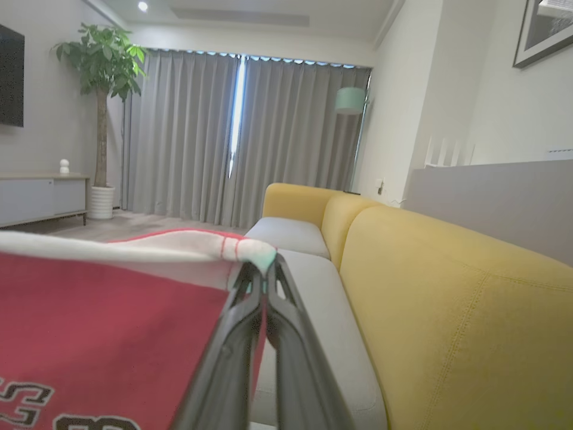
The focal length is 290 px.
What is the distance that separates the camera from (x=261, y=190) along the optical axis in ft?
11.95

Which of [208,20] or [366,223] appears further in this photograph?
[208,20]

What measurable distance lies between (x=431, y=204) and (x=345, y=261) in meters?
0.47

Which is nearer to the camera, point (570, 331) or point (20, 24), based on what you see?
point (570, 331)

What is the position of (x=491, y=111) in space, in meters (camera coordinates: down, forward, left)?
(-0.499, 1.528, -0.990)

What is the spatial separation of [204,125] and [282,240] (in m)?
2.40

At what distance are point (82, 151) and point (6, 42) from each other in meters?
1.16

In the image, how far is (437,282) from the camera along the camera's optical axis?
587 mm

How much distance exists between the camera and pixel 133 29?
3423mm

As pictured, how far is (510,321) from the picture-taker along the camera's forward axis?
0.48m

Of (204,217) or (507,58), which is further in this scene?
(204,217)

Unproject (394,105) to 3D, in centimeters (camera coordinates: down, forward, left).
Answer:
(-79.5, 228.2, -78.0)

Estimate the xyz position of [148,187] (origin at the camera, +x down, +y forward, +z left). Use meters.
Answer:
(-0.357, 3.673, 1.770)

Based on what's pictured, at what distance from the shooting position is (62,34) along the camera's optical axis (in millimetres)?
2556

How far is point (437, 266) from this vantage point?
61.7cm

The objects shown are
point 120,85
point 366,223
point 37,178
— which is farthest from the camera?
point 120,85

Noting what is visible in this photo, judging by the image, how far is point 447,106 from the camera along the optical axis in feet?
5.49

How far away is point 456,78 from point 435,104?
15.9 centimetres

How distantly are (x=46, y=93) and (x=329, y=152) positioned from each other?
2.85 meters

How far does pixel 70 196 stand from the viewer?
244.8 cm

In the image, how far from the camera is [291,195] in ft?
9.14

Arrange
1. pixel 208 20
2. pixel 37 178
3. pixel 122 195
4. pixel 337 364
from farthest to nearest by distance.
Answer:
pixel 122 195
pixel 208 20
pixel 37 178
pixel 337 364

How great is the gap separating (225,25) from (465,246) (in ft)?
11.92
